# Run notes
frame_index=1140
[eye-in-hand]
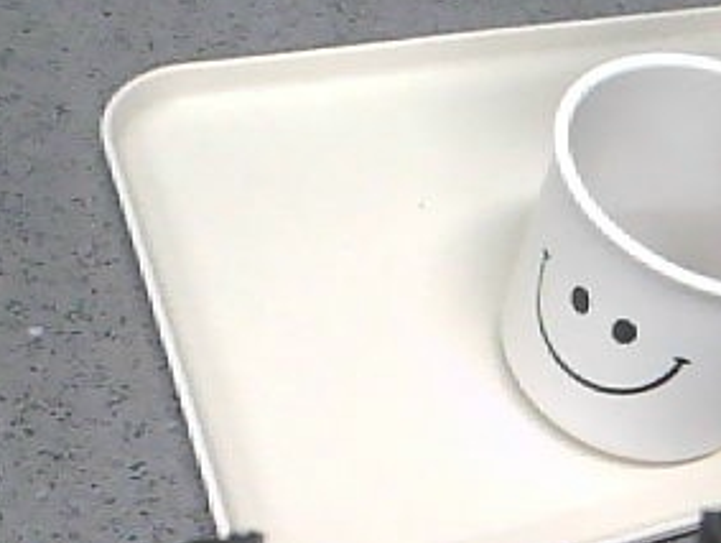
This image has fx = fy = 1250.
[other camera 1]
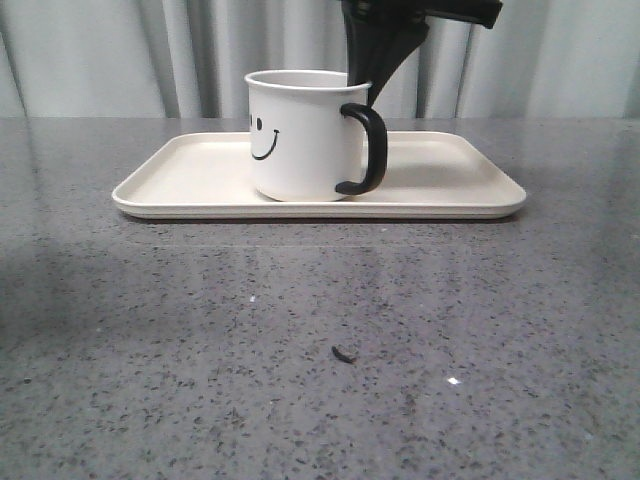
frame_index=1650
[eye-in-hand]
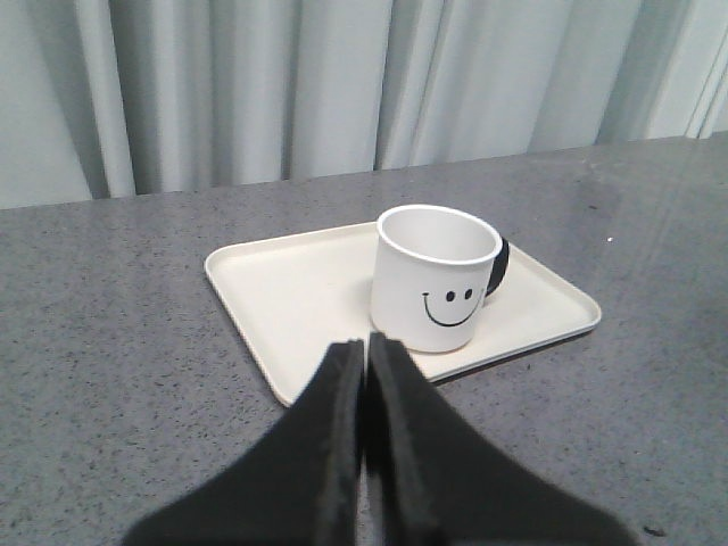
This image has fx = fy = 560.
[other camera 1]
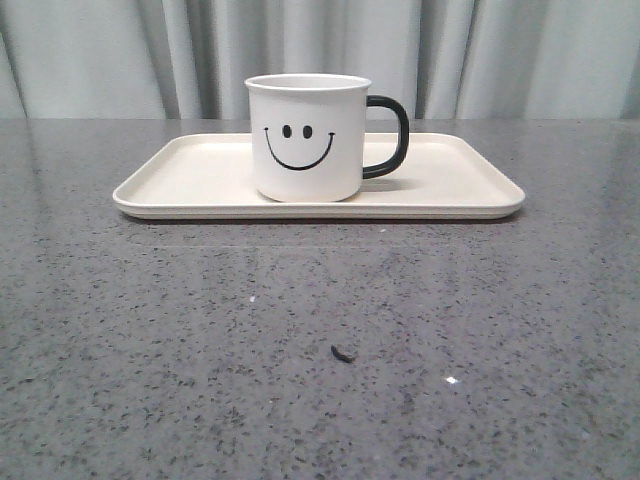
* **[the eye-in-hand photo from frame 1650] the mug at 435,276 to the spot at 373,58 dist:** 15.1 inches
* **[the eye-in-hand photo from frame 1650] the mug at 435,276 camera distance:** 15.0 inches
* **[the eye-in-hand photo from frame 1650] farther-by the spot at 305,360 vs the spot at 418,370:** 11.7 inches
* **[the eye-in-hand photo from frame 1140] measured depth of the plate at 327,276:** 15.8 inches
